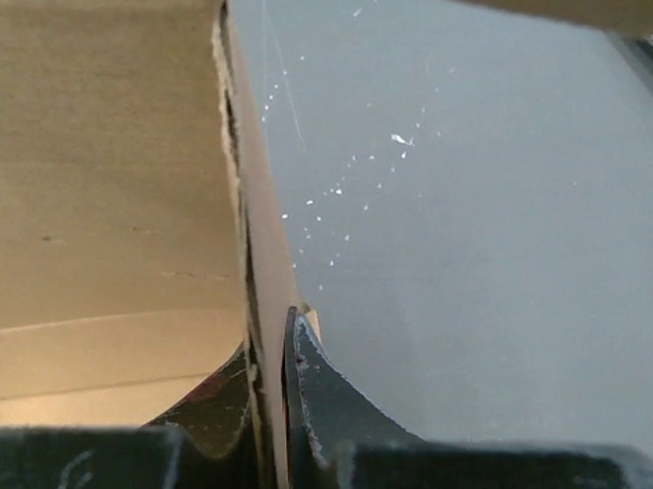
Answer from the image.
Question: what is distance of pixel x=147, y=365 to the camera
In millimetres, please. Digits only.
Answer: 250

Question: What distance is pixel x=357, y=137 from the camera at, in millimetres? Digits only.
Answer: 318

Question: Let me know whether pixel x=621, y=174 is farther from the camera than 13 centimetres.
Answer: yes

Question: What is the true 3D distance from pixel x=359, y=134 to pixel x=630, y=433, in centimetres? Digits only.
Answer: 20.2

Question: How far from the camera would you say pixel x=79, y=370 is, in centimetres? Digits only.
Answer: 24.6

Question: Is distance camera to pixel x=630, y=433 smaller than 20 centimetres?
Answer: no

